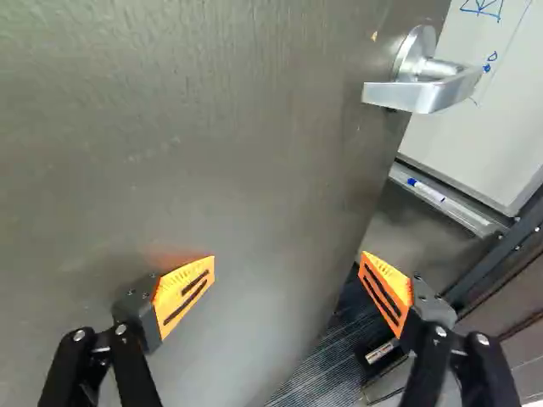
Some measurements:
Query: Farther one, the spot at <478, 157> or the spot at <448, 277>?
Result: the spot at <448, 277>
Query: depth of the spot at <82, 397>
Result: about 8.0 cm
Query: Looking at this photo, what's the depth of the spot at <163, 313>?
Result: about 12.3 cm
